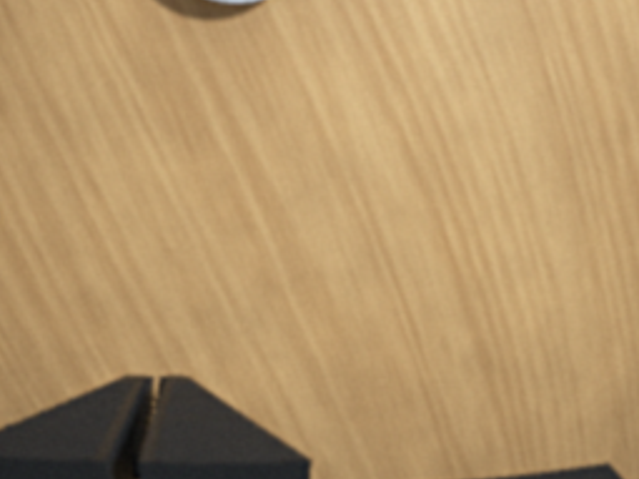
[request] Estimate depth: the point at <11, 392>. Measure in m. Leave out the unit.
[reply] 0.413
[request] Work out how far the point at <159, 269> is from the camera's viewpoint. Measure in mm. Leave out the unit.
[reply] 402
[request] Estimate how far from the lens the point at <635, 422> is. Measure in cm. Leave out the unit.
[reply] 49.3
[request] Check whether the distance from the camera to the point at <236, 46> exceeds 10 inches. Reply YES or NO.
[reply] YES
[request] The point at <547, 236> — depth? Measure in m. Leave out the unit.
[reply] 0.432
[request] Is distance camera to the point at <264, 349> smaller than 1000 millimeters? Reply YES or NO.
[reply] YES
